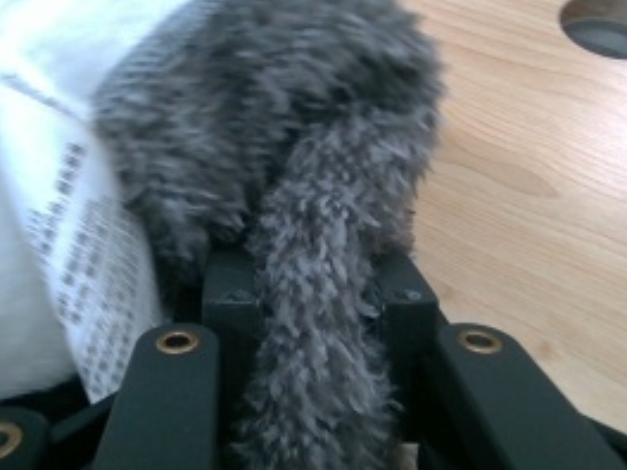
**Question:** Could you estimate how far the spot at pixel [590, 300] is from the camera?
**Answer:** ~7.0 inches

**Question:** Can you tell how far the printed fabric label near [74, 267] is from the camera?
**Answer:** ~3.1 inches

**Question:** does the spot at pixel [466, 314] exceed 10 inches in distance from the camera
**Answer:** Nope

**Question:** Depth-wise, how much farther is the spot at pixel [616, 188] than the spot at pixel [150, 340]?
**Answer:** ~5.1 inches

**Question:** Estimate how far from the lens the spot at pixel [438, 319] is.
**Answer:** ~3.2 inches

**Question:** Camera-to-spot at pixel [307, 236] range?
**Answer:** ~3.2 inches

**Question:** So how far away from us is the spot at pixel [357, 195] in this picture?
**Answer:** ~3.3 inches

